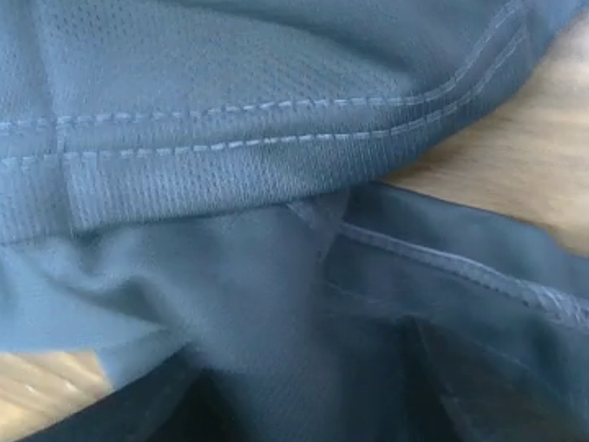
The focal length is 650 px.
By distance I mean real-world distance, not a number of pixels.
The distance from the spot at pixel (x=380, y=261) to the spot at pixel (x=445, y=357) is 0.035 m.
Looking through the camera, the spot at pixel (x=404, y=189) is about 0.147 m away.
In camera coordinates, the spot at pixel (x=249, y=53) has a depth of 0.103 m.
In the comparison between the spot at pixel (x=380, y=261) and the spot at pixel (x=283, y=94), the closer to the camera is the spot at pixel (x=283, y=94).
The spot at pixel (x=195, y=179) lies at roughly 0.105 m from the camera.
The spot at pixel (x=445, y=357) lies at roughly 0.113 m from the camera.
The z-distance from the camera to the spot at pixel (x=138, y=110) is 0.103 m.
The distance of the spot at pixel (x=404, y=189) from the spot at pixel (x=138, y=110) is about 0.067 m.
